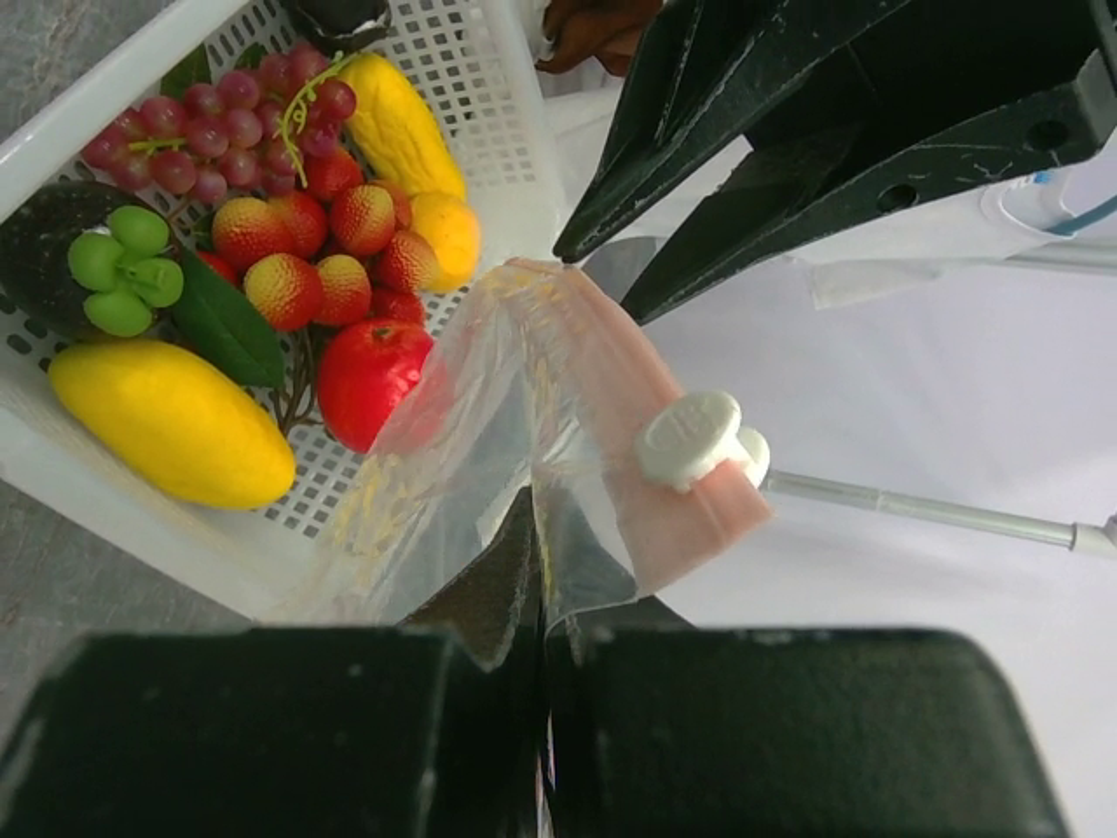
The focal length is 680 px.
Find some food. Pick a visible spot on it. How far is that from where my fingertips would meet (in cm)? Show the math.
Where the fingertips would meet: pixel (546, 516), depth ~ 14.9 cm
Food: pixel (164, 411), depth ~ 30.1 cm
Forward = object depth - fingertip depth = 30.1 - 14.9 = 15.2 cm
Right of the fingertips ~ -17.2 cm
Down from the fingertips ~ -2.5 cm
Straight-line distance = sqrt(forward**2 + right**2 + down**2) = sqrt(15.2**2 + (-17.2)**2 + (-2.5)**2) = 23.1 cm
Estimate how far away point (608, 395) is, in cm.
10.8
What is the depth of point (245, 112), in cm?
32.4
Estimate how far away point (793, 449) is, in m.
0.811
